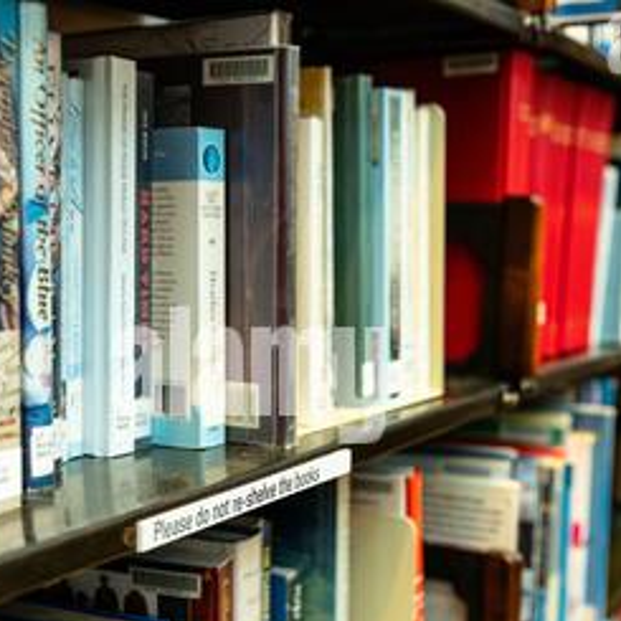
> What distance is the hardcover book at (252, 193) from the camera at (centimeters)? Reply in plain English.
The distance between the camera and the hardcover book at (252, 193) comes out to 105.0 cm.
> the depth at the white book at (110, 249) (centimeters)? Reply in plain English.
In this image, the depth of the white book at (110, 249) is roughly 102.1 cm.
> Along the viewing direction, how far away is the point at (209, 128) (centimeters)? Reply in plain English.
The estimated depth of the point at (209, 128) from the camera is 104.7 cm.
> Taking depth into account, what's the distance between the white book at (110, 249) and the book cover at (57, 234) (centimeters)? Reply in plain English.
Between the white book at (110, 249) and the book cover at (57, 234), the distance is 7.1 cm.
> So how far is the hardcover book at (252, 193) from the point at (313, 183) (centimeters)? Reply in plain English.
From the hardcover book at (252, 193) to the point at (313, 183) it is 7.2 cm.
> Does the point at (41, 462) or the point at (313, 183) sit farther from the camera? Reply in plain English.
For the point at (41, 462) versus the point at (313, 183), the deeper object is the point at (313, 183).
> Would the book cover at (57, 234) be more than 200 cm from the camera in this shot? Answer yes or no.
no
